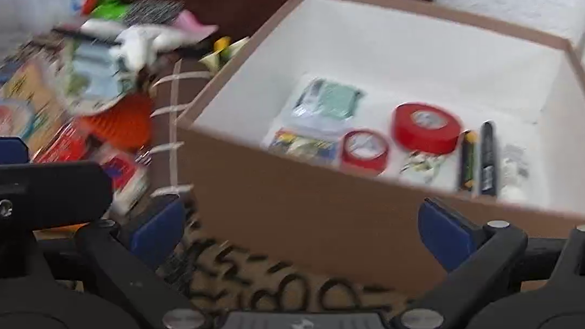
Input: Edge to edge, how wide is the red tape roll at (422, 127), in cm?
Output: About 7.0 cm.
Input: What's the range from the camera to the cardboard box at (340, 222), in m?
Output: It's 0.240 m away.
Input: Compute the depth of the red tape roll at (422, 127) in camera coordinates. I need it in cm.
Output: The depth is 39.3 cm.
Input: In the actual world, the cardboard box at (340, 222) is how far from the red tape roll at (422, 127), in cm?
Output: Roughly 18.7 cm in a straight line.
